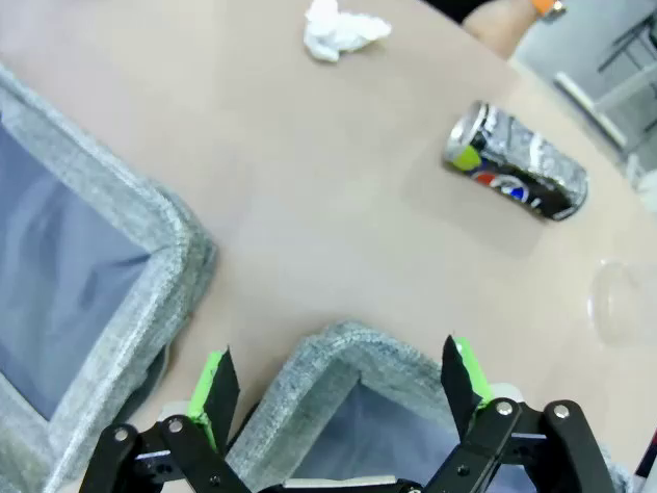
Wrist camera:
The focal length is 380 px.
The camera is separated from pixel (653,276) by 30.0 centimeters.
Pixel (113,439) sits 7.9 centimeters from the camera.
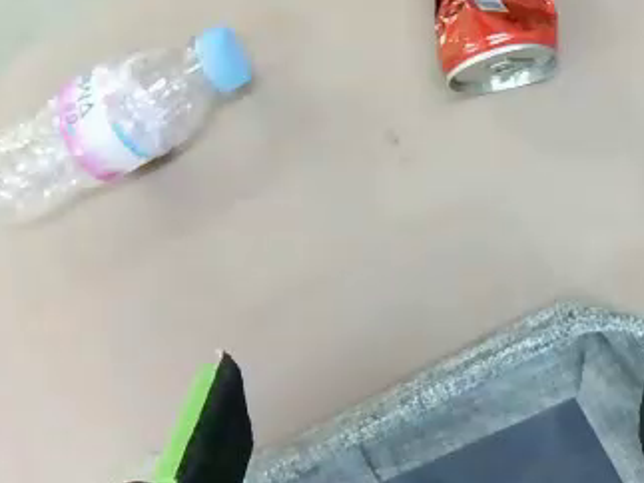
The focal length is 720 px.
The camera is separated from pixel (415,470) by 32.3 centimeters.
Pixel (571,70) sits 32.6 centimeters from the camera.
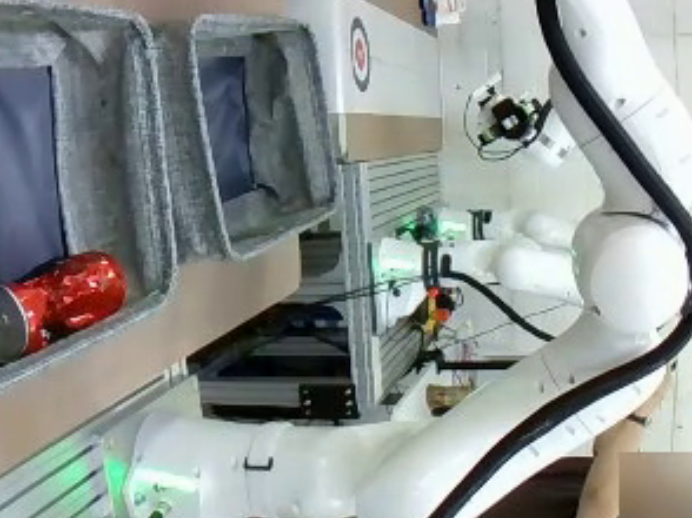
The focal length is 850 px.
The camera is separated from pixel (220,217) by 72.4 centimeters.
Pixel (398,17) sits 240.7 centimeters from the camera.
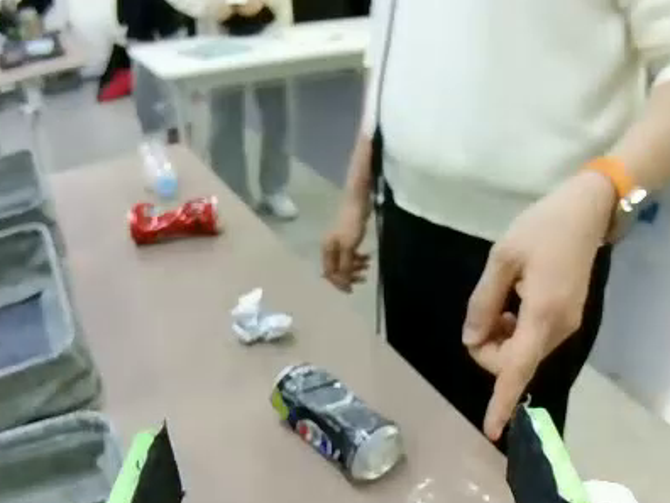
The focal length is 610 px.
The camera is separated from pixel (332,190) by 319.5 centimeters.
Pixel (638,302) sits 210.5 centimeters from the camera.
